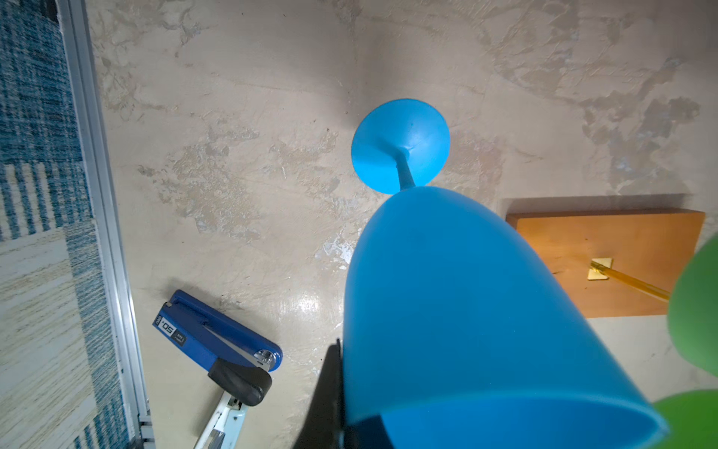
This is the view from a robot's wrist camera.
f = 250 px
From where the camera is, is the surface at column 643, row 242 the more distant one compared to the surface at column 165, row 427? (Y/N)
N
Using depth, how far is the surface at column 361, row 70 from the blue stapler at column 217, row 330? Reply in plain English.
32.0 centimeters or so.
distance the surface at column 74, row 350 and the surface at column 580, row 210
Reply in plain English.
The distance is about 63.8 centimeters.
